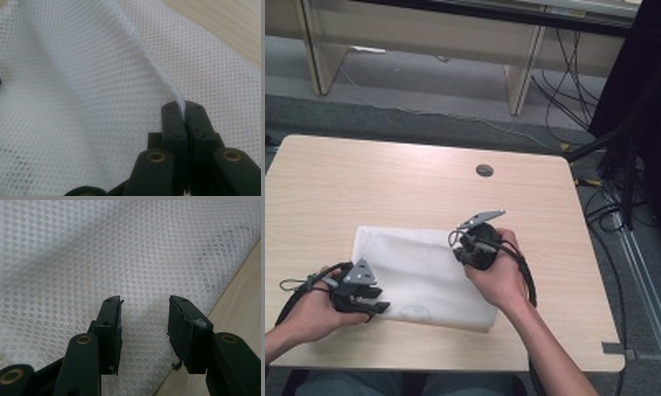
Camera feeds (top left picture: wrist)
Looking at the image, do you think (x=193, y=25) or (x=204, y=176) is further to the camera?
(x=193, y=25)

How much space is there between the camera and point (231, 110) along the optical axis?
0.181m

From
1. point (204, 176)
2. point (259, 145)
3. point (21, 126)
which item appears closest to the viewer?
point (204, 176)

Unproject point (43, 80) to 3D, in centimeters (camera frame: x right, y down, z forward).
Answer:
(-7.5, -1.5, 21.0)

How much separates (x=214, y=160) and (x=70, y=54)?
16.2 cm

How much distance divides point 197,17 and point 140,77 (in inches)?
4.37

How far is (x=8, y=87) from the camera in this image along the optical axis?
21.6cm

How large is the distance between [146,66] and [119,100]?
0.103ft

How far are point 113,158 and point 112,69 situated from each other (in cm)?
6.5

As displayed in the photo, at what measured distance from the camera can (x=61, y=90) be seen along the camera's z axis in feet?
0.656

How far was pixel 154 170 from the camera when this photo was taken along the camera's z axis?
6.4 centimetres

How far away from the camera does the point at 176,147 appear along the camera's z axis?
77 millimetres

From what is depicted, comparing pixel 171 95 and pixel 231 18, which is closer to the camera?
pixel 171 95

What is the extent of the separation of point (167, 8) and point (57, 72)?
12.2 cm

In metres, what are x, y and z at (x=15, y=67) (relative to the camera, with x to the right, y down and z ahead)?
(-0.103, -0.027, 0.220)

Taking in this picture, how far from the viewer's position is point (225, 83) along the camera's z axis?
0.621 ft

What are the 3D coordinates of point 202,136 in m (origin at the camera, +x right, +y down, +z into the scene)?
(0.026, 0.014, 0.078)

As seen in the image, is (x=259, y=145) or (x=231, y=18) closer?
(x=259, y=145)

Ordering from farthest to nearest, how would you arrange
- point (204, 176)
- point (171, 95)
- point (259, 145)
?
point (259, 145), point (171, 95), point (204, 176)

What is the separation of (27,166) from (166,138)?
0.481 feet

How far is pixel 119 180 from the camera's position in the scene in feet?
0.503

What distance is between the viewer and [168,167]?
2.56 inches

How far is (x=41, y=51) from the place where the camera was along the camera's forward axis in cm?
21.6
